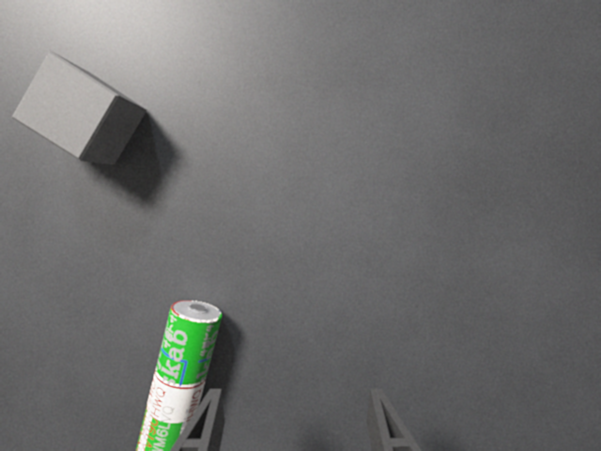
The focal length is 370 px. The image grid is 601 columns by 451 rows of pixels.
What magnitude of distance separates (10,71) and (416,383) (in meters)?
0.221

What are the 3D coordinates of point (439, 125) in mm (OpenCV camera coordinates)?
(60, -43, 158)

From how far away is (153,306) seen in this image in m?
0.164

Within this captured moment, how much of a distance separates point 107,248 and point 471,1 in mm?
186

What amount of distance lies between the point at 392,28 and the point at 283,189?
8.1 cm

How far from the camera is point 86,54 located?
0.494 ft

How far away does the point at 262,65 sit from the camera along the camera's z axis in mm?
153

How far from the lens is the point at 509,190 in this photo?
16.2 centimetres

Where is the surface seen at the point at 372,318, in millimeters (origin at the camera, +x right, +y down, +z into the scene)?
(33, 42, 167)

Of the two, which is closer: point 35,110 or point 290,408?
point 35,110

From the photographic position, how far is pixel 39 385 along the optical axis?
0.166 metres

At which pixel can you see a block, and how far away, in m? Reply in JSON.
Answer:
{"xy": [78, 112], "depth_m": 0.127}

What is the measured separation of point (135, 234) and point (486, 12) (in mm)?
176

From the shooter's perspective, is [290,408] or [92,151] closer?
[92,151]

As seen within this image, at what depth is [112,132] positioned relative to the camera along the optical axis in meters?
0.138

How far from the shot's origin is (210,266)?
16.2 centimetres

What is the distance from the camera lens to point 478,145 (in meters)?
0.160

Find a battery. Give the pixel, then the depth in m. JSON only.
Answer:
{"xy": [179, 373], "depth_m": 0.146}
